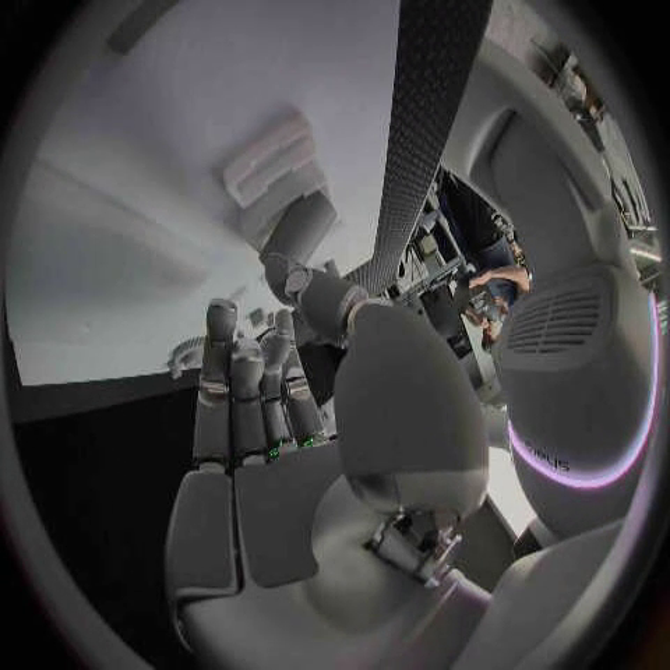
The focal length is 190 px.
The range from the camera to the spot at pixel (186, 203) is 8 centimeters.
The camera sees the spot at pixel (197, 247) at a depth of 12 centimeters.
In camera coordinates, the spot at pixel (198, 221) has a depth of 10 centimeters.
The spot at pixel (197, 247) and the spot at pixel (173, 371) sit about 20 centimeters from each other.
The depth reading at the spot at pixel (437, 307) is 133 centimeters.
